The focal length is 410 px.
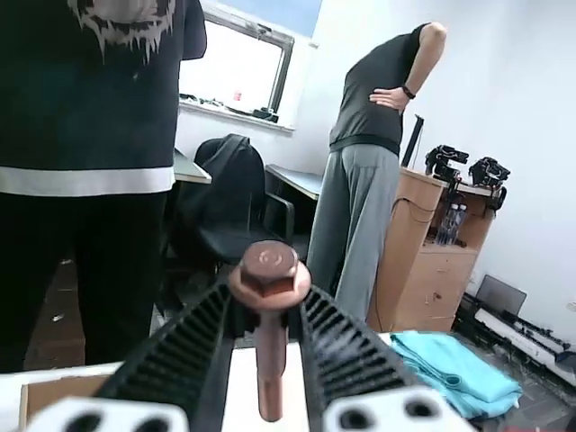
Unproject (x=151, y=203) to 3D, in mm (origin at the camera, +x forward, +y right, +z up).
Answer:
(869, -293, 24)

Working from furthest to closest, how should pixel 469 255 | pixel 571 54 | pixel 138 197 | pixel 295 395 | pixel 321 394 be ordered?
pixel 571 54 → pixel 469 255 → pixel 138 197 → pixel 295 395 → pixel 321 394

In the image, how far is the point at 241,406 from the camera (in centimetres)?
50.2

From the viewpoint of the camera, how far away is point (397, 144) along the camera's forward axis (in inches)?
55.57

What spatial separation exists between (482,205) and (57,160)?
1852 mm

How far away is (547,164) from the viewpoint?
239.7 cm

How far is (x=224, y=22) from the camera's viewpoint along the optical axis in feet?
6.31

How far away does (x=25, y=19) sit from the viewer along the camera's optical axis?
59.2 centimetres

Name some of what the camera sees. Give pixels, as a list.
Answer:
- bolt (269,271)

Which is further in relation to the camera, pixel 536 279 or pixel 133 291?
pixel 536 279

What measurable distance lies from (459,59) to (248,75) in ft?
4.82

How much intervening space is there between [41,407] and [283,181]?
1.76 m

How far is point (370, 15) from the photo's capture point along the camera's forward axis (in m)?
2.24

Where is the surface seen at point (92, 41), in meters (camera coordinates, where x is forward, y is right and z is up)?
(0.645, -0.311, 0.274)

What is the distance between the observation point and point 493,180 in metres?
1.90

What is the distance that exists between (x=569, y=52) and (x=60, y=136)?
2.73m

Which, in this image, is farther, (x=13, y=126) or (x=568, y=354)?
(x=568, y=354)

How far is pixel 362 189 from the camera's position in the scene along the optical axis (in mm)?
1410
